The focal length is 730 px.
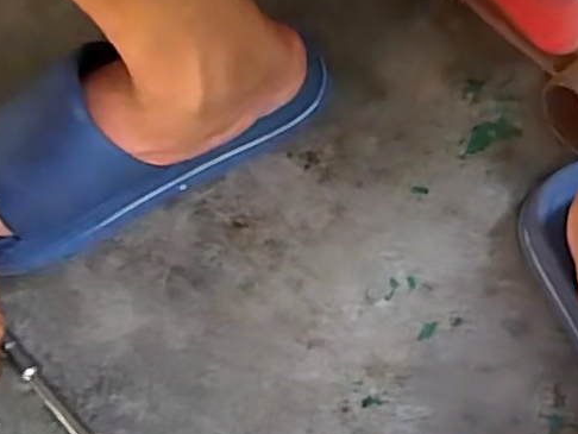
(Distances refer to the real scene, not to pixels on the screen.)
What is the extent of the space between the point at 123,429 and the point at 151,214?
0.150 meters

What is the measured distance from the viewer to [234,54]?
1.457 ft

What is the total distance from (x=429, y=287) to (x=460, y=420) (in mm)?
87

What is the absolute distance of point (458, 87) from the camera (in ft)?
1.707

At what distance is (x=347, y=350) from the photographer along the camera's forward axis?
1.481 feet

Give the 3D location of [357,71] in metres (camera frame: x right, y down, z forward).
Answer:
(0.052, -0.105, 0.548)

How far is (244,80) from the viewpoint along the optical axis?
18.14 inches

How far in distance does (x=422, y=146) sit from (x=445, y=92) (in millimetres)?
47

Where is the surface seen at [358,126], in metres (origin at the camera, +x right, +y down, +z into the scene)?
(0.051, -0.063, 0.520)

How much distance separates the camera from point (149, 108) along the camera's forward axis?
0.452 meters

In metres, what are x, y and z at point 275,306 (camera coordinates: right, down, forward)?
(-0.008, 0.059, 0.477)

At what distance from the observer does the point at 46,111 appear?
1.585 ft

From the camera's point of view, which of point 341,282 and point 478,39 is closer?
point 341,282

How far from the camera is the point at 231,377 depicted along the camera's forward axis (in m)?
0.461

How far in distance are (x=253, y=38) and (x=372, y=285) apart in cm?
16.8

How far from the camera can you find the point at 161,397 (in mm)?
466

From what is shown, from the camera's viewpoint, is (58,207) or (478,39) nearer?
(58,207)

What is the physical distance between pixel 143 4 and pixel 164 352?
220 millimetres

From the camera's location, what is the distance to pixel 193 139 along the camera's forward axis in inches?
18.83

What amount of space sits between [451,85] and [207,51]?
7.39 inches
